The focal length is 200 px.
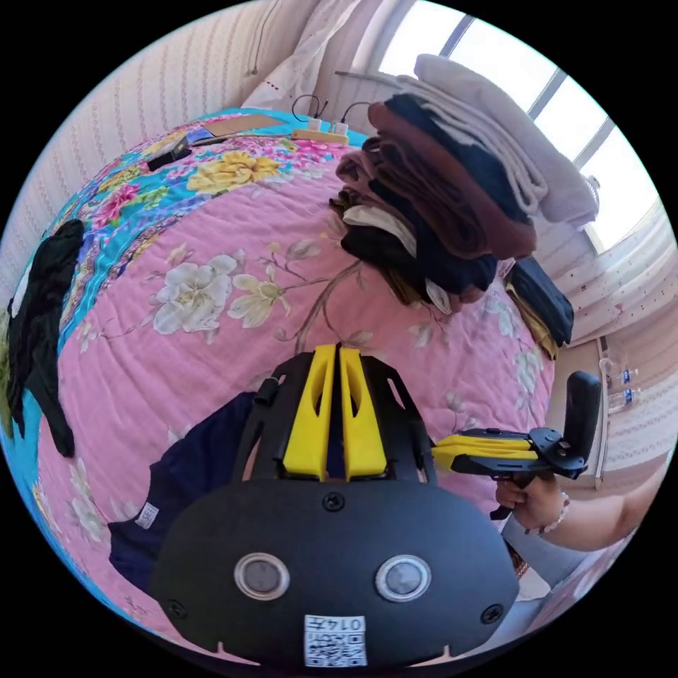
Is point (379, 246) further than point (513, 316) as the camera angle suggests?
No

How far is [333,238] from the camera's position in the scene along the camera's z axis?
0.996 feet

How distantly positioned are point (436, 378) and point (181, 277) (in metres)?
0.41

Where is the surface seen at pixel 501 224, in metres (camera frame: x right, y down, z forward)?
(0.181, -0.137, 0.155)

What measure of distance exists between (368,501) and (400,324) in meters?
0.27

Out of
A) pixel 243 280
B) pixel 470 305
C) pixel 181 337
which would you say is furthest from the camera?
pixel 470 305

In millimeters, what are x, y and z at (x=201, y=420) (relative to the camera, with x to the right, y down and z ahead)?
(-160, 85, 183)

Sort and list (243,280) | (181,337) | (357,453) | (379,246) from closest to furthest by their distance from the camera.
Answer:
(357,453)
(181,337)
(243,280)
(379,246)

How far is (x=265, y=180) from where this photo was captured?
0.34 m

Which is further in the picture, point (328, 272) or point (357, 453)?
point (328, 272)

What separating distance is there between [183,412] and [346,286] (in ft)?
0.89

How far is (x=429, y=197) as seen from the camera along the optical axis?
0.21 m

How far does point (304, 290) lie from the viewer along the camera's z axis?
26.1 cm

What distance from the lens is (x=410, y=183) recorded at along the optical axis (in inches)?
8.44

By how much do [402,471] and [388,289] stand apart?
285 mm

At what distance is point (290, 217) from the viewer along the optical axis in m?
0.30

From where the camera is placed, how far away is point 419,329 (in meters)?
0.30

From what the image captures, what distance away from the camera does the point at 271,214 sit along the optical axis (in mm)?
297

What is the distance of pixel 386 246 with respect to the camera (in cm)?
28.3

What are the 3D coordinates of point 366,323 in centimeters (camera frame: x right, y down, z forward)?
(3.4, -3.2, 27.6)

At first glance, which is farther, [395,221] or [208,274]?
[395,221]

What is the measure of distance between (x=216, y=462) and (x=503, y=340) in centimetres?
53.3

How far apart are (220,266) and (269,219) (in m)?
0.13
